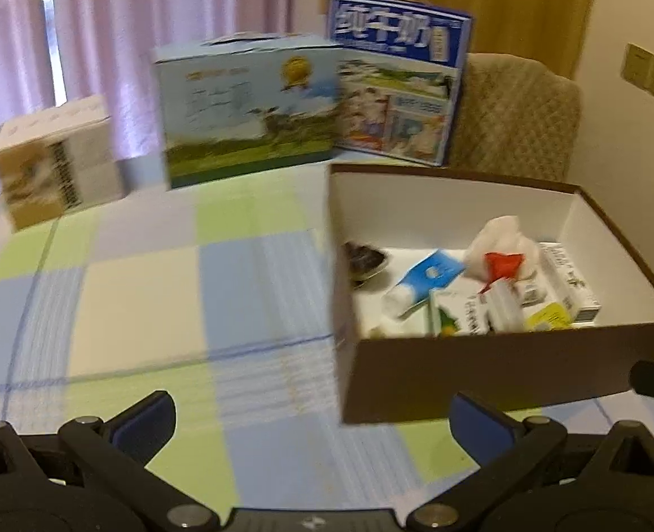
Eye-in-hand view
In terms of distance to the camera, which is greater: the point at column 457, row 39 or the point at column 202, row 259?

The point at column 457, row 39 sits farther back.

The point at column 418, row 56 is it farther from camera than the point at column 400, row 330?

Yes

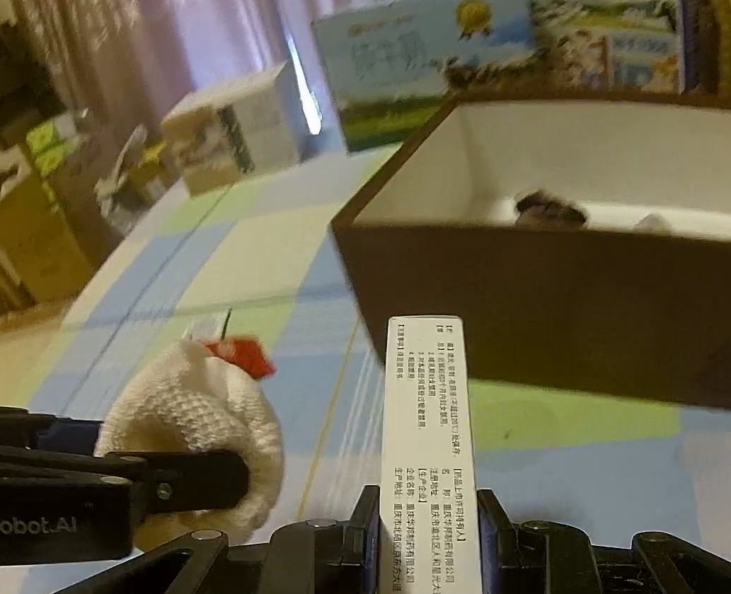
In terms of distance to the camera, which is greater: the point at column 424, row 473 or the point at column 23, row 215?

The point at column 23, row 215 sits farther back.

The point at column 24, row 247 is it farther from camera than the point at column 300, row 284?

Yes

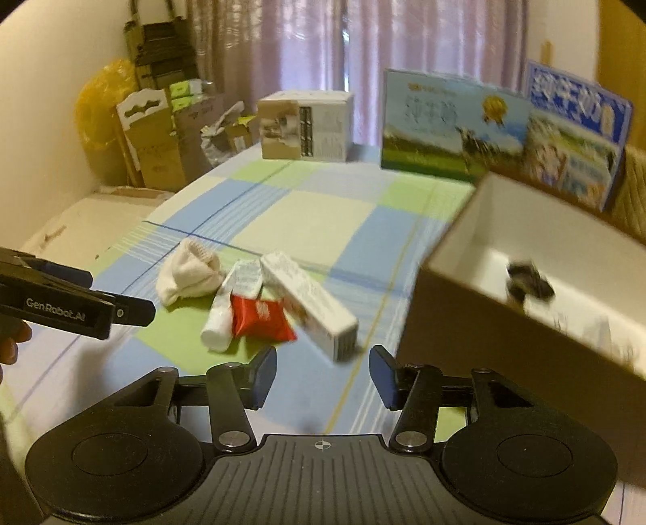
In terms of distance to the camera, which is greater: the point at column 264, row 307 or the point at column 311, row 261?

The point at column 311, row 261 sits farther back.

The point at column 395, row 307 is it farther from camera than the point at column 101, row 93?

No

